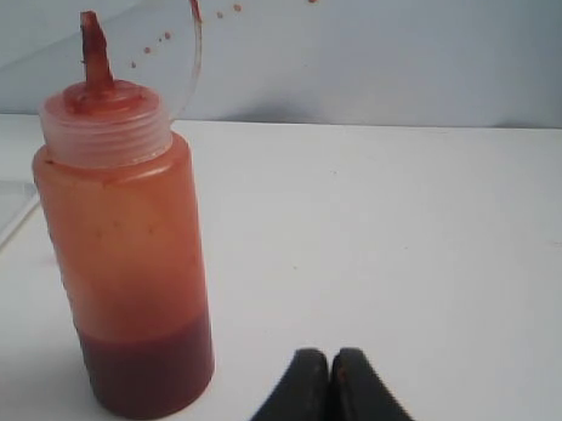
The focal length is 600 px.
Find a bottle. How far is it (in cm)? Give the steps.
Pixel: (129, 244)
Endpoints: (50, 234), (195, 195)
Span in pixels = √((195 − 50)² + (234 − 195)²) = 150 px
Real span ≈ 6.7 cm
Distance = focal length × real span / span in pixels = 600 × 6.7 / 150 = 26.8 cm
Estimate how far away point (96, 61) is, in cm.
26.0
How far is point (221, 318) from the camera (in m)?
0.404
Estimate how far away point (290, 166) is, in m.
0.612
